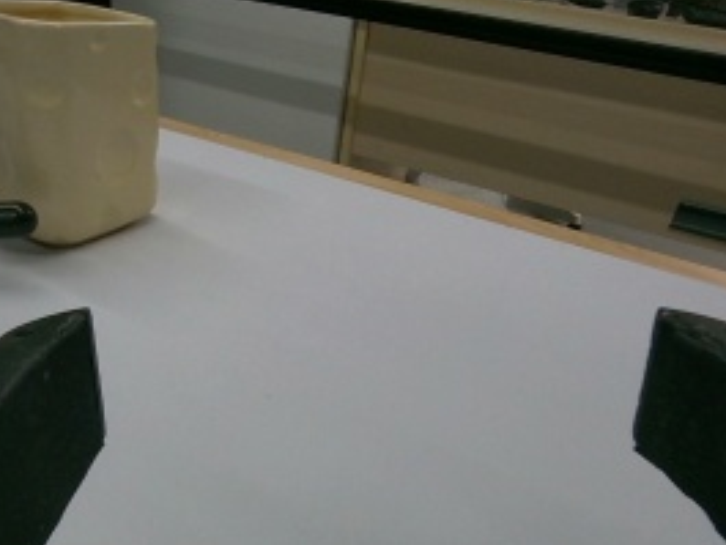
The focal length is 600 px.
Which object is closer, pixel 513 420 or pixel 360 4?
pixel 513 420

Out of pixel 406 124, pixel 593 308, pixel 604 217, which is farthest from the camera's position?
pixel 406 124

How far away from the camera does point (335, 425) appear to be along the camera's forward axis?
0.710 feet

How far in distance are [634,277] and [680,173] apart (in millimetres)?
1090

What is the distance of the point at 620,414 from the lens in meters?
0.252

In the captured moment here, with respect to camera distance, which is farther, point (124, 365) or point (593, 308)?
point (593, 308)

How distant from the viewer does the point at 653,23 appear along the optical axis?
1157 mm

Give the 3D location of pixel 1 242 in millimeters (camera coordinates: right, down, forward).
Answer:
(-188, -16, 296)

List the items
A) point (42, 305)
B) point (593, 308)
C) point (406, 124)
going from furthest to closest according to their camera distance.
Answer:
1. point (406, 124)
2. point (593, 308)
3. point (42, 305)

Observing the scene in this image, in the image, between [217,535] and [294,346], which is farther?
[294,346]

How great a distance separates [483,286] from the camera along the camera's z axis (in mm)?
339

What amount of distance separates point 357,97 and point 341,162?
0.176 metres

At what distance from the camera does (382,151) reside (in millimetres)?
1588

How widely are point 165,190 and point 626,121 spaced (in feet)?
3.910

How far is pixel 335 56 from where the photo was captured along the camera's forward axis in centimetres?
151.9

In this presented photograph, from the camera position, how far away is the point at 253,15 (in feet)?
5.150

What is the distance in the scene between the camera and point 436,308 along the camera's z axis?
30.8 cm

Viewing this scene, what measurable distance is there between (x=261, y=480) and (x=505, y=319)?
0.167m

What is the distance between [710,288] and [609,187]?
3.575 feet

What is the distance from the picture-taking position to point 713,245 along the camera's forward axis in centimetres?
135.6

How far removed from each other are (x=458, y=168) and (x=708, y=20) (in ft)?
1.975

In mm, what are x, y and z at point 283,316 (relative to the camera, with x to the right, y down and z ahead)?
(-38, 21, 277)

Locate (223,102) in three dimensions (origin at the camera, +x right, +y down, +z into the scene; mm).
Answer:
(-404, -488, 1705)
